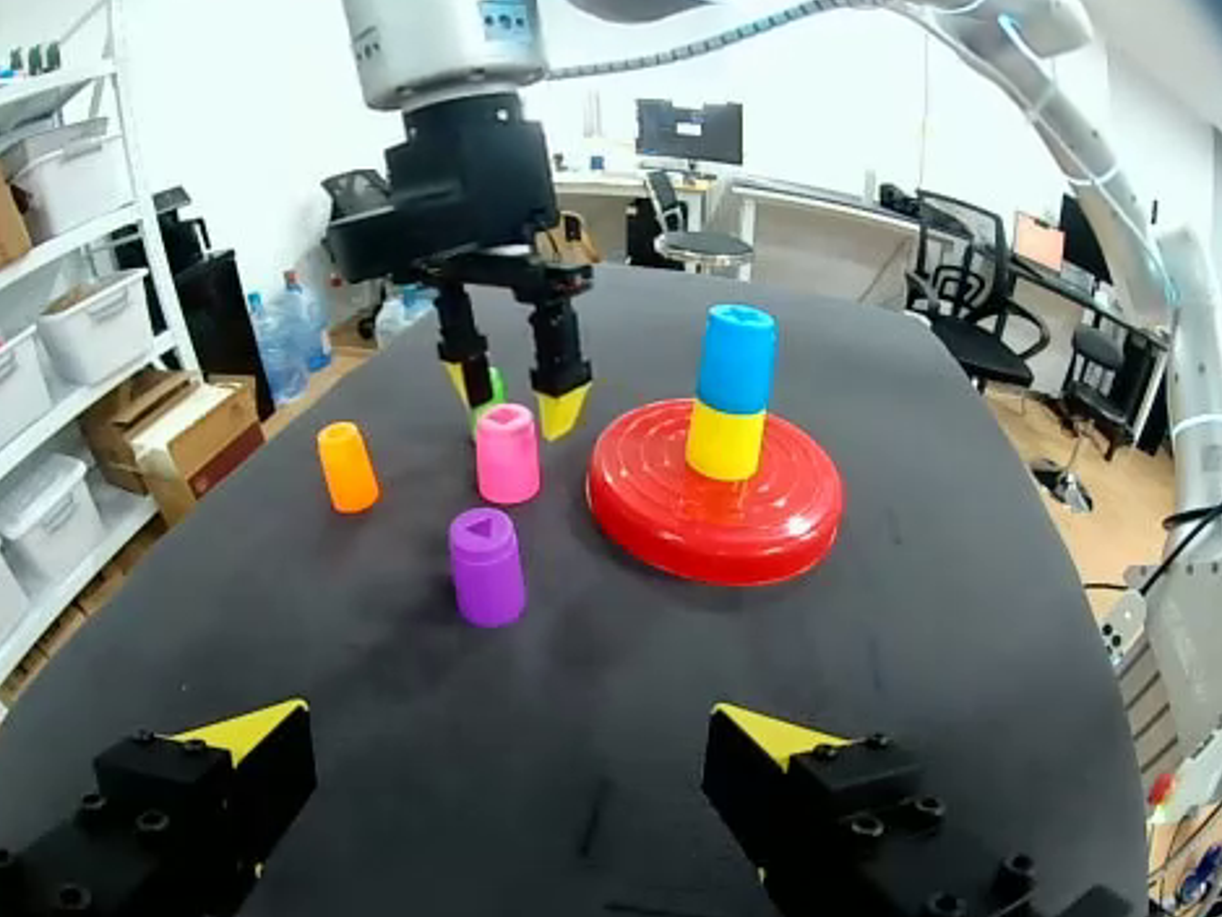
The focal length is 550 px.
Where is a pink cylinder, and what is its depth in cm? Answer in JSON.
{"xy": [504, 454], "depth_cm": 34.0}
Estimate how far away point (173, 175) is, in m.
1.51
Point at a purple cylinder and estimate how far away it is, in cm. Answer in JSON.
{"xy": [488, 569], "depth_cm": 26.1}
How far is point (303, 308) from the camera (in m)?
2.09
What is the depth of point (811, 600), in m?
0.28
